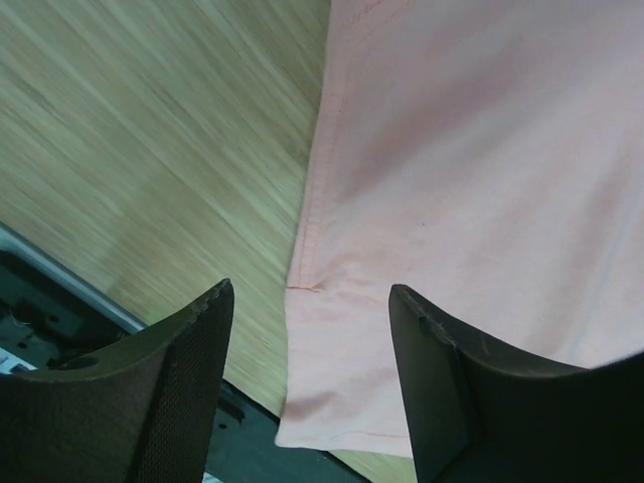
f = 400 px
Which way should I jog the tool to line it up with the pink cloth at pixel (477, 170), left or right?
Right.
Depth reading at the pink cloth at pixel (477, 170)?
0.181m.
